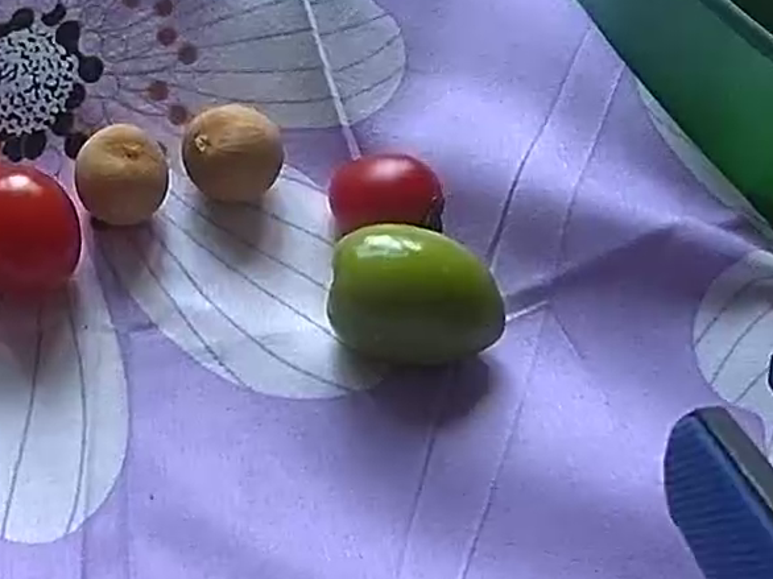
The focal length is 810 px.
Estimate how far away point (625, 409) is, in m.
0.19
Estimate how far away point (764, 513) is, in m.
0.08
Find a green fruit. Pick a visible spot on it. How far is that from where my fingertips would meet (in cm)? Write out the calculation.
Where the fingertips would meet: at (338, 397), depth: about 13.1 cm
Green fruit: at (413, 297), depth: about 18.5 cm
Ahead = object depth - fingertip depth = 18.5 - 13.1 = 5.4 cm
Right of the fingertips: about 1.7 cm
Down from the fingertips: about -0.9 cm
Total distance = sqrt(ahead^2 + right^2 + down^2) = sqrt(5.4^2 + 1.7^2 + (-0.9)^2) = 5.7 cm
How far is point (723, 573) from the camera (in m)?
0.09
